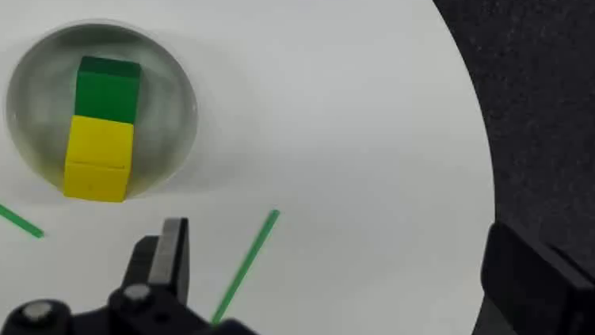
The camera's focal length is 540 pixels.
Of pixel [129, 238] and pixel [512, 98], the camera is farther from pixel [512, 98].
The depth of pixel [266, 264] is 24.6in.
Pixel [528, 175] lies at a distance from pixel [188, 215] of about 53.5in.
